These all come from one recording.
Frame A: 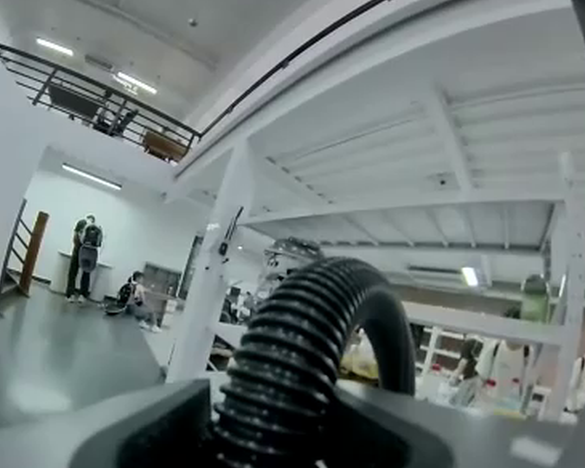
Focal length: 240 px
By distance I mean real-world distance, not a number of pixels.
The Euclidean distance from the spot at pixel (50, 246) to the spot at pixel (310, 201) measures 4.75 meters.
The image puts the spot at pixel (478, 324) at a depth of 0.63 meters.
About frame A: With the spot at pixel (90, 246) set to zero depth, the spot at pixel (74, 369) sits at -1.95 meters.
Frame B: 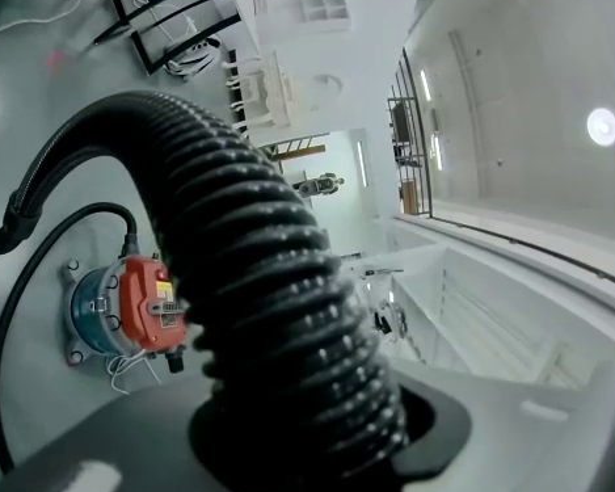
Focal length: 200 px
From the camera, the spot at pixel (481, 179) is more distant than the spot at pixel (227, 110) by 2.29 meters.
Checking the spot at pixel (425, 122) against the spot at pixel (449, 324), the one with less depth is the spot at pixel (449, 324).
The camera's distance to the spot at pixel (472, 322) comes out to 2.05 meters.
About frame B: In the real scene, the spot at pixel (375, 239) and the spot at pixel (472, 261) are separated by 4.38 meters, point to point.
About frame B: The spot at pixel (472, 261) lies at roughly 1.70 meters from the camera.
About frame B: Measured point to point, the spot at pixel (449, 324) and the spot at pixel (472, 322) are 0.70 meters apart.
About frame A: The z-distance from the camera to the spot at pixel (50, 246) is 3.17 meters.
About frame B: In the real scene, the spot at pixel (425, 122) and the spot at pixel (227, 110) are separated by 6.99 meters, point to point.
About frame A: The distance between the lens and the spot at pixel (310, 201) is 3.57 meters.
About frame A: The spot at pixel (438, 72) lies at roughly 1.27 meters from the camera.
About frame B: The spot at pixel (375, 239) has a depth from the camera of 6.05 meters.
